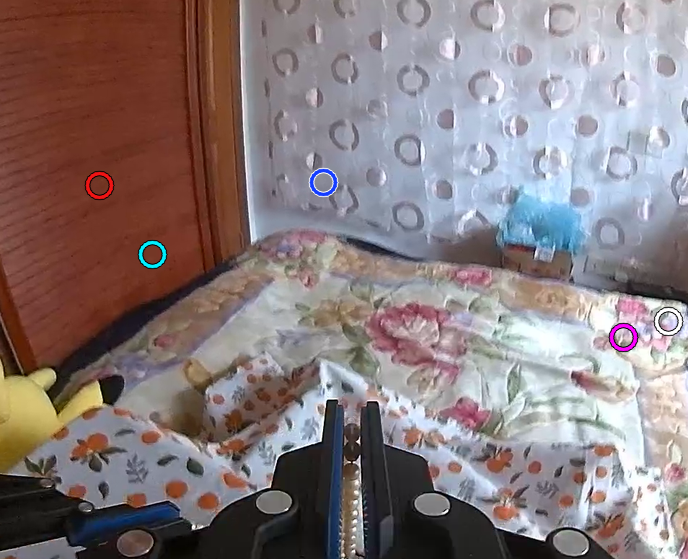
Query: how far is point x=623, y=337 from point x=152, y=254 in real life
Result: Approximately 131.6 centimetres.
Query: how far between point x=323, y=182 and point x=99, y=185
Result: Around 136.6 centimetres, point to point.
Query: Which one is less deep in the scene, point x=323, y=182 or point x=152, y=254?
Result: Pretty sure it's point x=152, y=254.
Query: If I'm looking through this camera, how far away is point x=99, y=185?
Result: Maybe 94.5 centimetres.
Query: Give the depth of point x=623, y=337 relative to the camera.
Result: Roughly 102.9 centimetres from the viewpoint.
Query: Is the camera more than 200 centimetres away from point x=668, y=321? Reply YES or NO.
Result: NO
